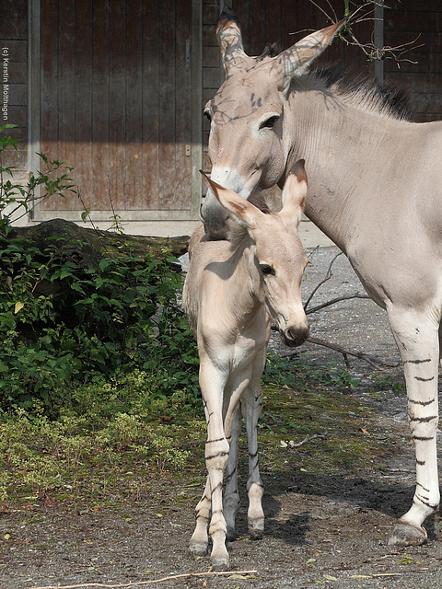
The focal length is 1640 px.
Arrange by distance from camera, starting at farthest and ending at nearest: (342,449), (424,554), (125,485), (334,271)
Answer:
(334,271)
(342,449)
(125,485)
(424,554)

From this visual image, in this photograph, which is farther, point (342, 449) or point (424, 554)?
point (342, 449)

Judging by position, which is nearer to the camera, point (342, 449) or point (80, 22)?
point (342, 449)

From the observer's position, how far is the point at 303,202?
7629 millimetres

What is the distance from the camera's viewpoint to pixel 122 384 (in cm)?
1279

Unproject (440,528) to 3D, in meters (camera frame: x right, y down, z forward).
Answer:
(1.16, 1.24, 8.69)

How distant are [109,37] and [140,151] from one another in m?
1.68

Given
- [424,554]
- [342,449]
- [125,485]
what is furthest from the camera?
[342,449]

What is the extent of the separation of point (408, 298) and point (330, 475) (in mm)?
2660

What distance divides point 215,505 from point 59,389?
170 inches

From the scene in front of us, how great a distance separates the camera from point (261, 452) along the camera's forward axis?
1112 cm

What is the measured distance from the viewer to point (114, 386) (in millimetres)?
12328

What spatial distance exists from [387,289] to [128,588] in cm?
211

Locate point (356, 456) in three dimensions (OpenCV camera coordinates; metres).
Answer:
(0.92, 1.11, 11.18)

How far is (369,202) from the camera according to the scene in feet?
27.6

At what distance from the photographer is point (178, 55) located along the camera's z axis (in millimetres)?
23219

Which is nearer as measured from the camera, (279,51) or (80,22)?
(279,51)

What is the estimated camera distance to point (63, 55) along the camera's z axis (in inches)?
893

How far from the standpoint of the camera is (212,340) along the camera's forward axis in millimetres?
7770

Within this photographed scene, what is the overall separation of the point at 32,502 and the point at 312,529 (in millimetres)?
1633

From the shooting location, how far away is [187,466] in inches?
411

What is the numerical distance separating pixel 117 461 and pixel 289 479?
1.11m

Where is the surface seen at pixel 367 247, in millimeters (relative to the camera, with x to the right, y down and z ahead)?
(737, -238, 8234)
